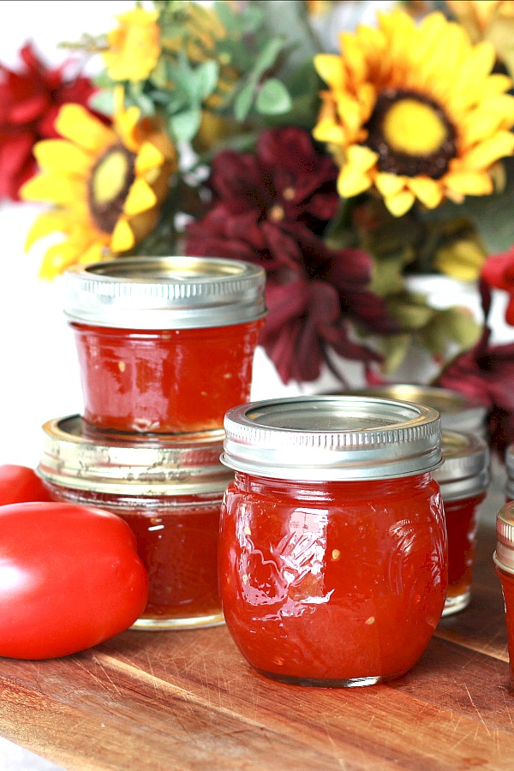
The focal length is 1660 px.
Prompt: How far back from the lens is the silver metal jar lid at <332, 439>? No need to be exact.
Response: 54 centimeters

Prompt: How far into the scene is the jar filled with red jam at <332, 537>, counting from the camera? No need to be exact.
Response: 54 centimeters

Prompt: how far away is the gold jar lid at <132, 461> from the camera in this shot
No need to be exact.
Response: 61 centimeters

